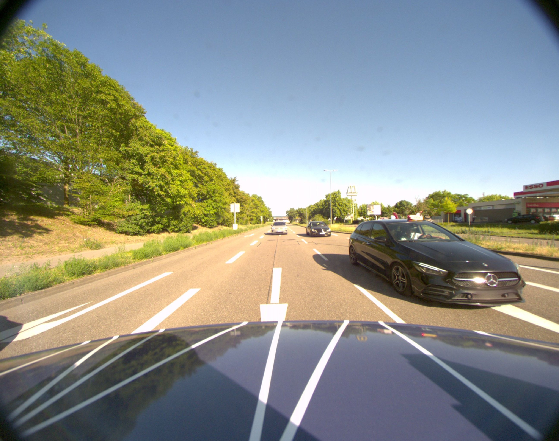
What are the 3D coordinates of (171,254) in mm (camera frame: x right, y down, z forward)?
(-5507, 1609, 9885)

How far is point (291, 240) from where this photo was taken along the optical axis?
16.5 metres

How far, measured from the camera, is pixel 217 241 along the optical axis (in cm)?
1644

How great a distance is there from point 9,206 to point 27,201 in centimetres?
115

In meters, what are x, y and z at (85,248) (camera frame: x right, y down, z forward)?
(-9.87, 1.32, 9.94)

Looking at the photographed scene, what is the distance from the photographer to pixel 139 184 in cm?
1262

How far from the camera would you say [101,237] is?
1227 centimetres

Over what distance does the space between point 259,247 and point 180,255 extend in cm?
468

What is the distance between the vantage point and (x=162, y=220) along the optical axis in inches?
653

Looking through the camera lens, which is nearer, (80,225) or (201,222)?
(80,225)

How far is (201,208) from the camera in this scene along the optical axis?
22.5m

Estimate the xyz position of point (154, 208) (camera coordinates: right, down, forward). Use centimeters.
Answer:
(-985, -112, 1539)

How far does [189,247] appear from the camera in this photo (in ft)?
38.0

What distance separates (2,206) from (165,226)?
8388 millimetres

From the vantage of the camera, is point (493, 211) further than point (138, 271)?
Yes

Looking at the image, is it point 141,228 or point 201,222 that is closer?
point 141,228

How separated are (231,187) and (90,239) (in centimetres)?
3225

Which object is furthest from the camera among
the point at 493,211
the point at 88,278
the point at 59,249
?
the point at 493,211

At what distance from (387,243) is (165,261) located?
9.17 metres

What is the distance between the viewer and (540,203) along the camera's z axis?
34.1 m

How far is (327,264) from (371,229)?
8.06 feet

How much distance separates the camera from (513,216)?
34324mm

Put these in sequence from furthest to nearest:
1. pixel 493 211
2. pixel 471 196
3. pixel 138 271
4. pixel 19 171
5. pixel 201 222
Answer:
pixel 471 196 → pixel 493 211 → pixel 201 222 → pixel 19 171 → pixel 138 271
